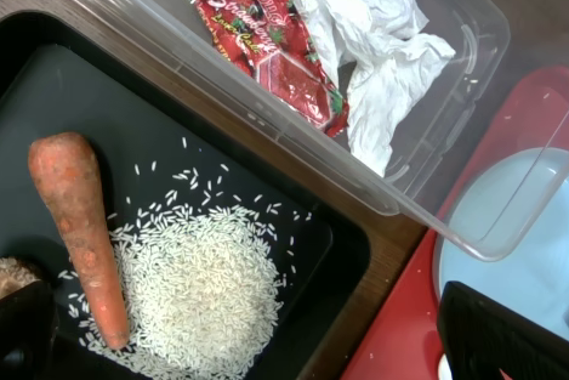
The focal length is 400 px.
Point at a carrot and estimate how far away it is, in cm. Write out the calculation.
Position in the image: (79, 233)
Endpoints: (50, 136), (123, 300)
Apparent span = sqrt((123 - 50)^2 + (300 - 136)^2) = 180 px
Physical span: about 11.6 cm
Depth = focal length * physical span / apparent span = 400 * 11.6 / 180 = 25.8 cm
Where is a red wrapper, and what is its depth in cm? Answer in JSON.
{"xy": [267, 34], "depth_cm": 25.9}
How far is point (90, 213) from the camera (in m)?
0.236
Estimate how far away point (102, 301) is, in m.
0.252
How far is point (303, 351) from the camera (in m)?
0.273
